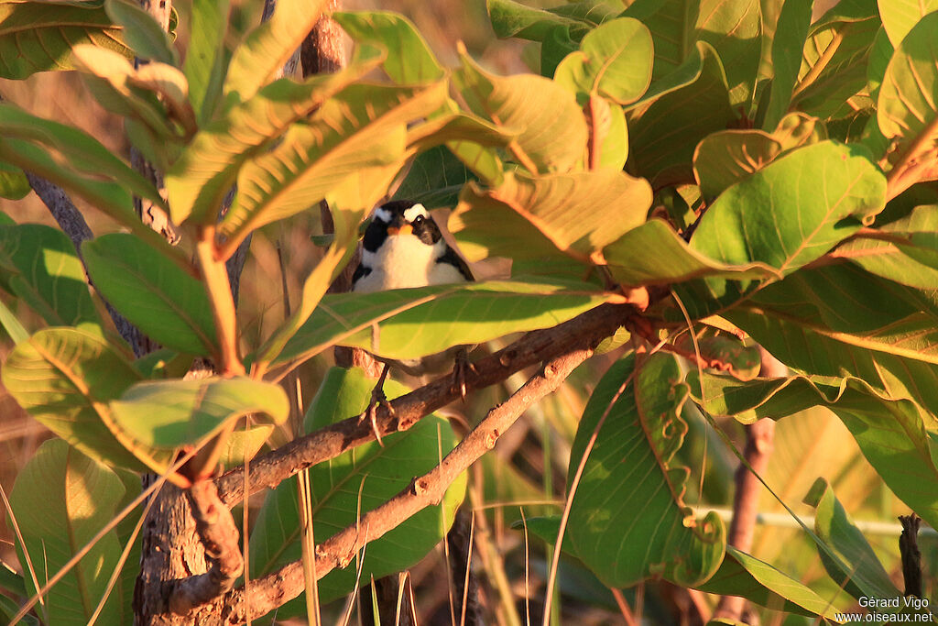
Find the distance between the leaf stem at (220, 302) and the sunlit leaf at (638, 481). Reply in plain English.
Answer:
The distance from the leaf stem at (220, 302) to the sunlit leaf at (638, 481) is 24.8 centimeters.
Estimate the distance between the camera and the leaf stem at (220, 302). Reply in plain English.
Answer:
The distance from the camera to the leaf stem at (220, 302) comes out to 61.1 centimeters.
I want to know how far the thick brown branch at (420, 402) is from the camera. Reply in plain English.
Answer:
The thick brown branch at (420, 402) is at a depth of 77.0 centimeters.
I want to know how far the sunlit leaf at (638, 481) is from the camera. Reply in plain English.
Answer:
From the look of it, the sunlit leaf at (638, 481) is 73.2 centimeters from the camera.
Camera distance of the broad leaf at (434, 318)? Reply in plain English.
Answer:
In camera coordinates, the broad leaf at (434, 318) has a depth of 68.1 centimeters.
So how far away from us is the point at (90, 509) in this picture? Reply in plain English.
Answer:
The point at (90, 509) sits 83.4 centimeters from the camera.
Which of the two, the point at (182, 418) or the point at (496, 316), is further from the camera? Reply in plain English.
Answer:
In this photo, of the point at (182, 418) and the point at (496, 316), the more distant one is the point at (496, 316).
